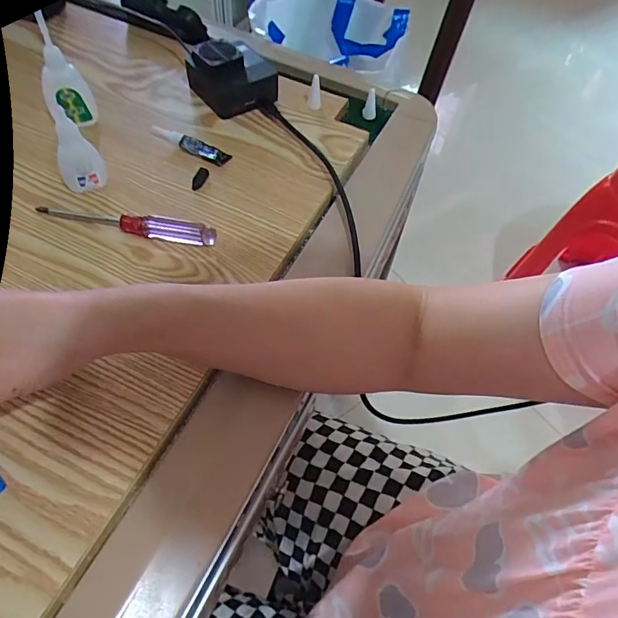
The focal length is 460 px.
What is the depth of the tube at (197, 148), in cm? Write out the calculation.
Opposite edges: (153, 126), (227, 162)
Real span parallel to the image plane ≈ 8.0 cm
Span in pixels = √((227 − 153)² + (162 − 126)²) = 82 px
Depth = focal length × real span ÷ span in pixels = 460 × 8.0 ÷ 82 = 44.9 cm
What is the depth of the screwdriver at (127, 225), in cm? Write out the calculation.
Opposite edges: (35, 209), (217, 237)
Real span parallel to the image plane ≈ 15.3 cm
Span in pixels = √((217 − 35)² + (237 − 209)²) = 184 px
Depth = focal length × real span ÷ span in pixels = 460 × 15.3 ÷ 184 = 38.2 cm
